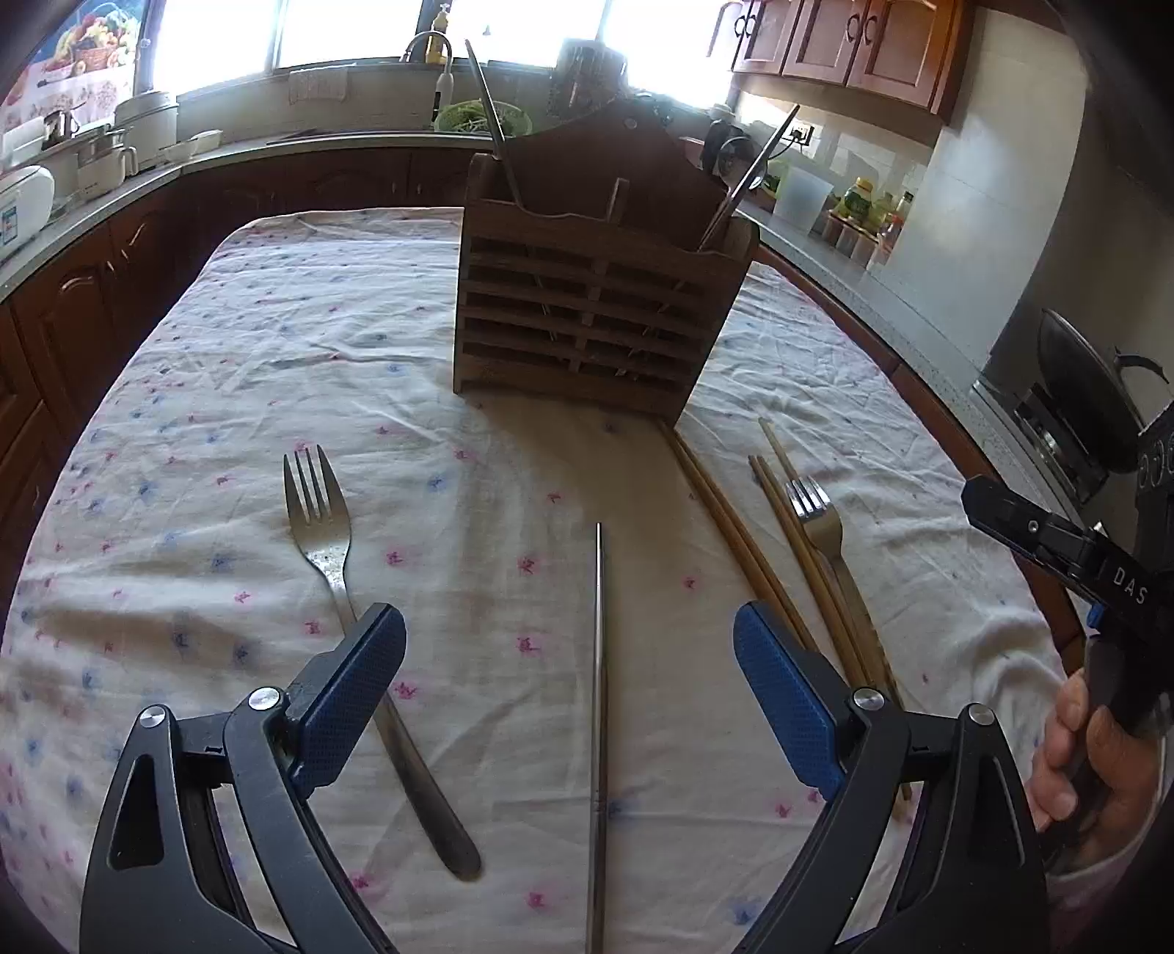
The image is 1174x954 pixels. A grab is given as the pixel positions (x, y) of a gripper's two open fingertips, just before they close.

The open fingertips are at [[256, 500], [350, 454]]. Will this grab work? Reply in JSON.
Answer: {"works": true}

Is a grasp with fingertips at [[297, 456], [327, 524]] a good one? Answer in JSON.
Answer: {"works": false, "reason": "slips"}

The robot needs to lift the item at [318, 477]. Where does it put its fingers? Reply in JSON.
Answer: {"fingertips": [[265, 503], [356, 472]]}

